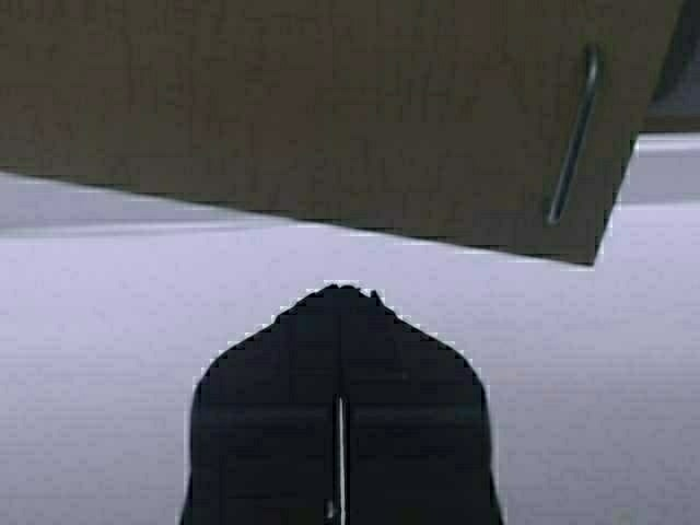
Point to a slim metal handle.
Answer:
[574,137]

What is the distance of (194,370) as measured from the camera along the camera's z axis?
750 mm

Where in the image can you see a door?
(327, 109)
